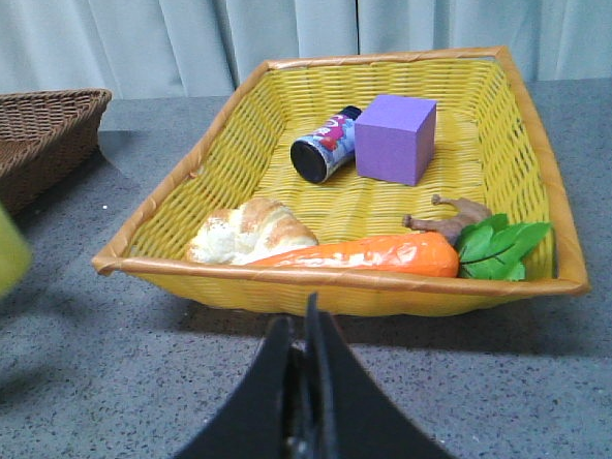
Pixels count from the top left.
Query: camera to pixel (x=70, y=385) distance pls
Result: 0.326 meters
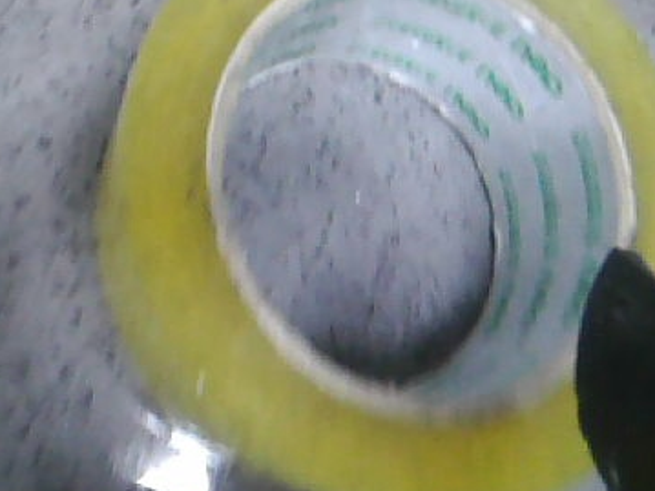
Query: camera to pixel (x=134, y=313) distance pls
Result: 0.149 meters
